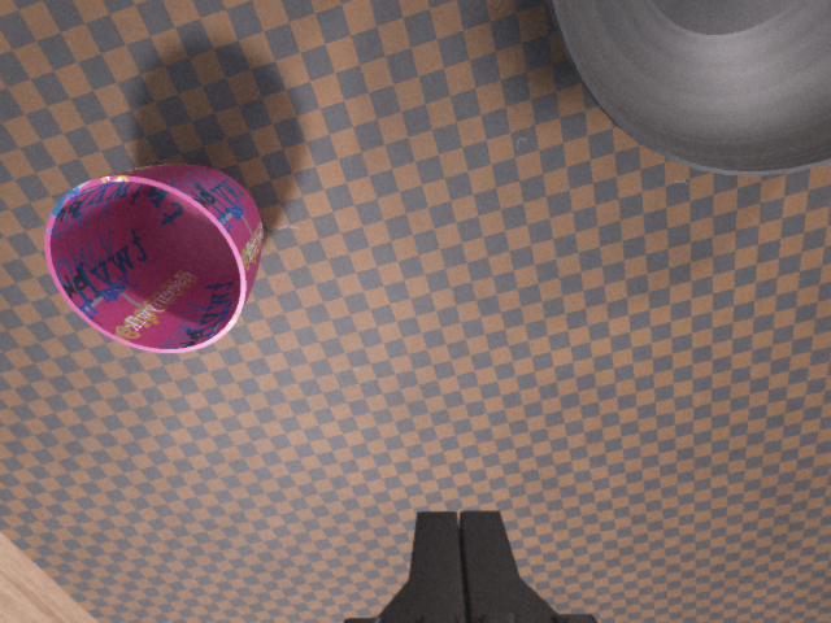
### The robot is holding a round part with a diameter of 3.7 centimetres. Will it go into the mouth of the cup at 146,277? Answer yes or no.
Yes.

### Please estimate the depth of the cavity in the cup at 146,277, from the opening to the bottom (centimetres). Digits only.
4.9

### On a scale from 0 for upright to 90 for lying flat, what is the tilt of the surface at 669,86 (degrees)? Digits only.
58

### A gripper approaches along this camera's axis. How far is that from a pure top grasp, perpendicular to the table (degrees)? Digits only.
28

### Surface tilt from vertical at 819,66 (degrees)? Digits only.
56

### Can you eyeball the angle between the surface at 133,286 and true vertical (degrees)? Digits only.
8

